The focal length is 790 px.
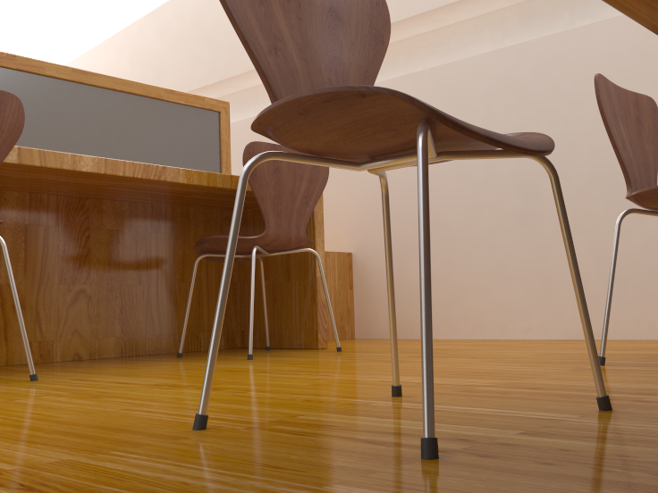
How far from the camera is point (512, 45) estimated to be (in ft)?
10.7

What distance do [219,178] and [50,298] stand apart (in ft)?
2.26

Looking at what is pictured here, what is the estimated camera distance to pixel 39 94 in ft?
8.91

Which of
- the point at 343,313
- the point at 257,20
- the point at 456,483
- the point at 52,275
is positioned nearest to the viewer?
the point at 456,483

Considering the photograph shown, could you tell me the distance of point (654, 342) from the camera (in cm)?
266

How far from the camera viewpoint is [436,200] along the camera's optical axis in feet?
11.5

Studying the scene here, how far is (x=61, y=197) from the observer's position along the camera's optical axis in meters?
2.69

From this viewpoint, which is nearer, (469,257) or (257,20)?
(257,20)

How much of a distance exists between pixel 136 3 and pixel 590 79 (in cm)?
343

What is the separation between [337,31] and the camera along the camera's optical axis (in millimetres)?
1245

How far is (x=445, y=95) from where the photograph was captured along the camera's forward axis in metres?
3.49

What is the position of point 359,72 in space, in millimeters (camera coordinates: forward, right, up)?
(1255, 49, 273)

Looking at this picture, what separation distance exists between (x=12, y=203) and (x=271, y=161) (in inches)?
33.1

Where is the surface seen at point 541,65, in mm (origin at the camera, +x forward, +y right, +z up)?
(3179, 849, 723)

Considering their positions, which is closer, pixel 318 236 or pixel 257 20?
pixel 257 20

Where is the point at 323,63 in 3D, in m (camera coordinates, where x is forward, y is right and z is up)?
(1.20, -0.01, 0.28)

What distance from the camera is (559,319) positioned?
121 inches

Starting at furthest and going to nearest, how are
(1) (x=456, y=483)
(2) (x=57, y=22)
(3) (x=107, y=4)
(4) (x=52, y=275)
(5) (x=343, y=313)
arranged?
1. (2) (x=57, y=22)
2. (3) (x=107, y=4)
3. (5) (x=343, y=313)
4. (4) (x=52, y=275)
5. (1) (x=456, y=483)

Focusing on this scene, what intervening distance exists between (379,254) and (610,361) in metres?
1.87

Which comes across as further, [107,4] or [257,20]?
[107,4]

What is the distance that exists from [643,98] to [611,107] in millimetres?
237

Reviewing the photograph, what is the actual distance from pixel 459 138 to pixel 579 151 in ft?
7.28

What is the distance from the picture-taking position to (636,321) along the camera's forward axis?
9.43 ft
